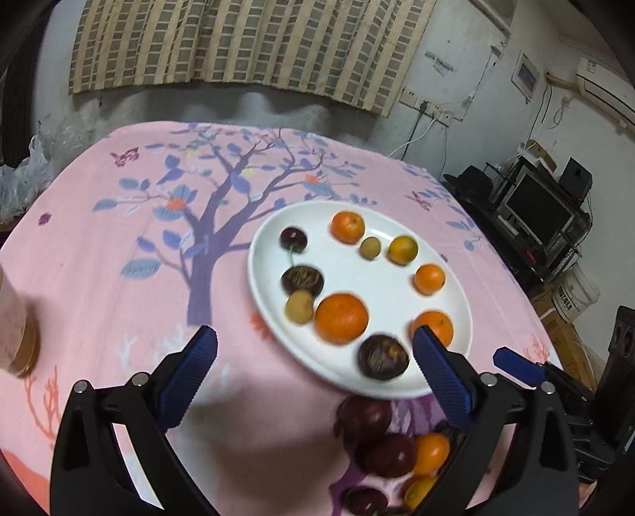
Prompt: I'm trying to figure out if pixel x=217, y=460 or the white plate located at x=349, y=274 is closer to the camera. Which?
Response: Pixel x=217, y=460, it seems.

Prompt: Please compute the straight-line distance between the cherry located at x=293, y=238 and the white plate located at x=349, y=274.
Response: Close to 7.4 centimeters.

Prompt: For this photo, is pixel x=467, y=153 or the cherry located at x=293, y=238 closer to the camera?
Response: That would be the cherry located at x=293, y=238.

